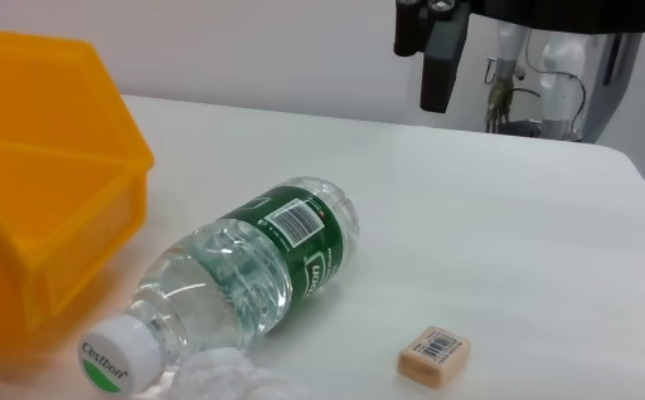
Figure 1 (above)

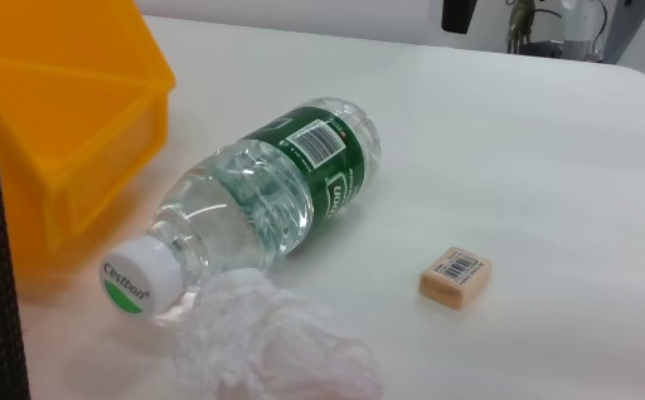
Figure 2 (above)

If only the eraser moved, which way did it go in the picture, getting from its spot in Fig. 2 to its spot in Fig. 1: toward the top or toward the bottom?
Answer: toward the bottom
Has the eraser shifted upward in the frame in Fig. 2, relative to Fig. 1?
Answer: yes
